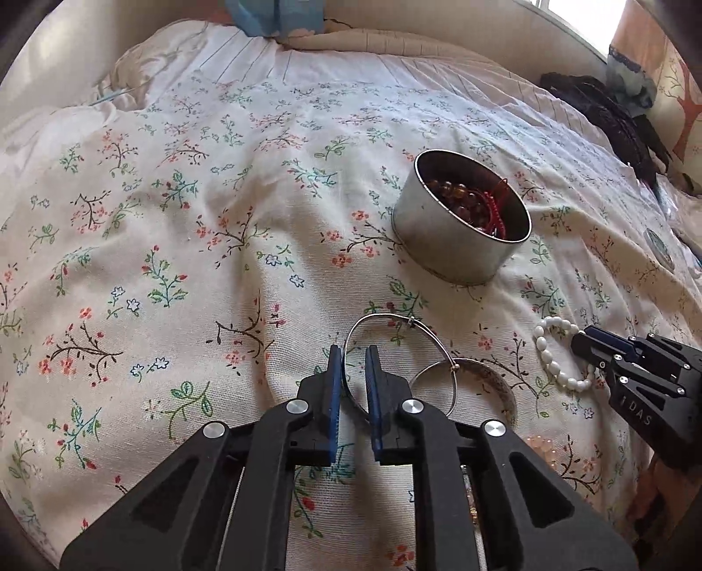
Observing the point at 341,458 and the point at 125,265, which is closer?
the point at 341,458

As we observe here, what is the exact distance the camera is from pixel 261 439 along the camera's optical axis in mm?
62

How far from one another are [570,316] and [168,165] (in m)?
0.365

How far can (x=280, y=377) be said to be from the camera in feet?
0.358

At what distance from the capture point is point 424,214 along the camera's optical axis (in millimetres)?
160

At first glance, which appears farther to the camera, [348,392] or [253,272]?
[253,272]

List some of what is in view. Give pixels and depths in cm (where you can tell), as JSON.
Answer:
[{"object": "steel tin", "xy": [461, 229], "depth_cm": 14.6}, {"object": "silver wire bangle", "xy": [388, 340]}]

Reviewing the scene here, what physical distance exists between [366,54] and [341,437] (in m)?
0.839

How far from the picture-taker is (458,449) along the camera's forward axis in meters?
0.062

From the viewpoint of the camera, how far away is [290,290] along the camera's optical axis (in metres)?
0.143

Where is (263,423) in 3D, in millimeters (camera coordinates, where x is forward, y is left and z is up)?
(69, 25, -40)

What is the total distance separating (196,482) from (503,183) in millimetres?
258

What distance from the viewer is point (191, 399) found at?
0.102m

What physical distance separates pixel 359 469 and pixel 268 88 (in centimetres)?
50.6

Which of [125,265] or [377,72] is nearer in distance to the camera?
[125,265]

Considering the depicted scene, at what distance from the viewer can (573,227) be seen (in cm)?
20.7

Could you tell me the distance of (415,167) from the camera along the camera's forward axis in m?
0.162

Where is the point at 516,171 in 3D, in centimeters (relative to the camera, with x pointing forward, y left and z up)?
(24.9, -19.4, 13.2)
